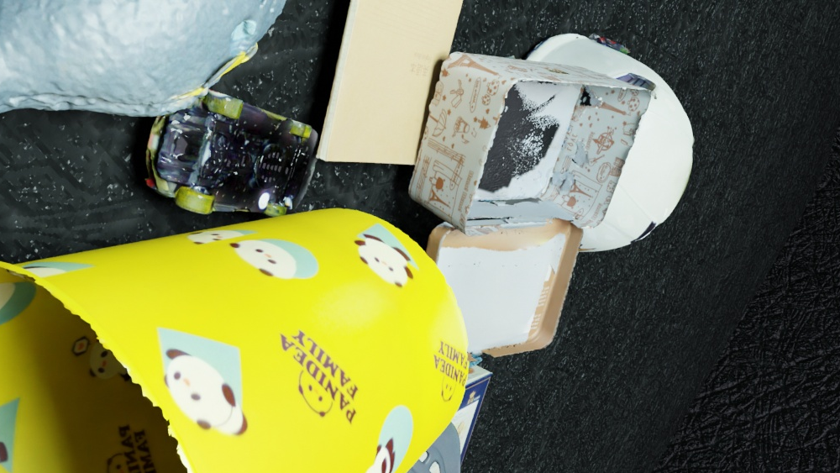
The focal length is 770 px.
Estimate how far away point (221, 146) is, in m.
0.470
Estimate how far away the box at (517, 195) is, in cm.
67.1
